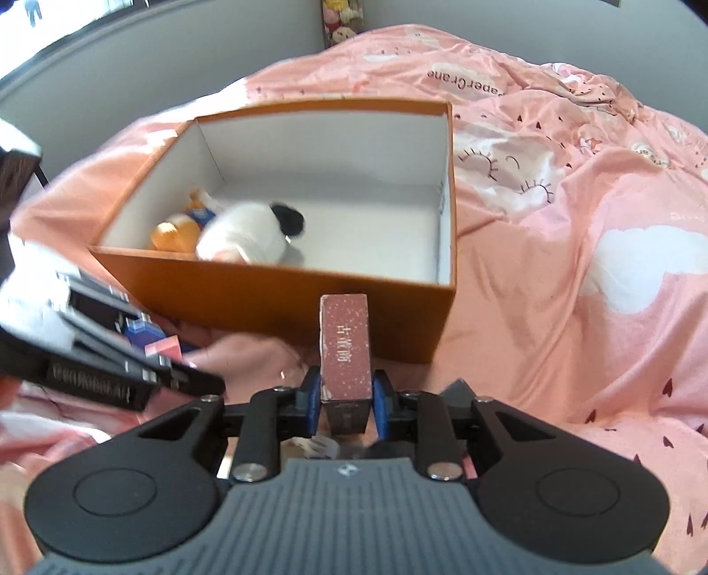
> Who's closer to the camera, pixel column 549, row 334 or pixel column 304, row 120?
Pixel column 549, row 334
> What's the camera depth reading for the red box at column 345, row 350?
14.1 cm
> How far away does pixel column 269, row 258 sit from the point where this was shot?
29.7 cm
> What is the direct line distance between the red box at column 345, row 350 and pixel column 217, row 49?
182.8 cm
